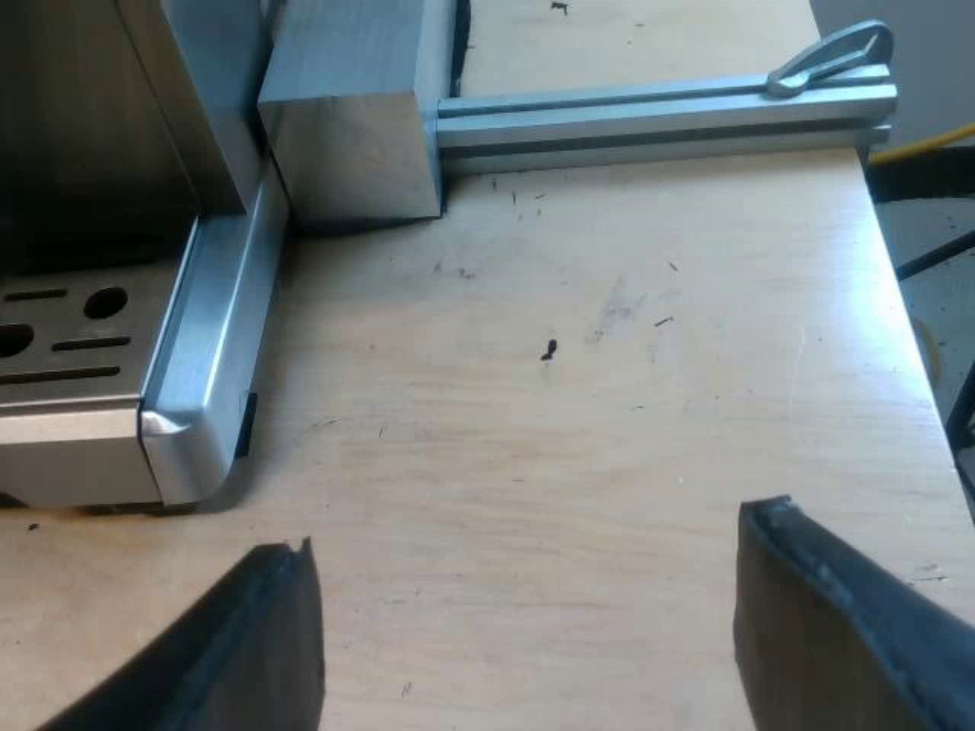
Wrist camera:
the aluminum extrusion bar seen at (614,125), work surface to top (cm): 3.1
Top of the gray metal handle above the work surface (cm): 4.7
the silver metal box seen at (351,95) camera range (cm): 43.9
